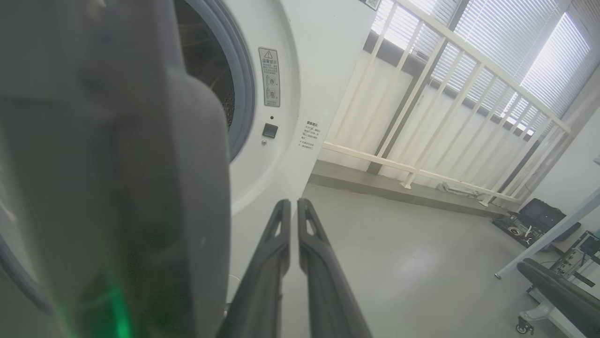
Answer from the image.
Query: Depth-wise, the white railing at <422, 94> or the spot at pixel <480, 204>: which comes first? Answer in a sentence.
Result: Comparing the white railing at <422, 94> with the spot at pixel <480, 204>, the nearer to the camera is the white railing at <422, 94>.
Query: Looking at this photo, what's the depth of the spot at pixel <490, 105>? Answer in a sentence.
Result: From where the picture was taken, the spot at pixel <490, 105> is about 1.75 meters away.
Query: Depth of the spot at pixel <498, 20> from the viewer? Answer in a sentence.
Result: The photo places the spot at pixel <498, 20> at a depth of 1.53 meters.
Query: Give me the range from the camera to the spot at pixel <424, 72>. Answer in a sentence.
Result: Looking through the camera, the spot at pixel <424, 72> is about 1.44 meters away.
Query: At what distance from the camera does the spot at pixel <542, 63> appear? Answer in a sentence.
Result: In this image, the depth of the spot at pixel <542, 63> is roughly 1.82 meters.
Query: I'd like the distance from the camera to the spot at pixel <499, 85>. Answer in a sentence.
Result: Measured from the camera, the spot at pixel <499, 85> is 1.67 meters away.
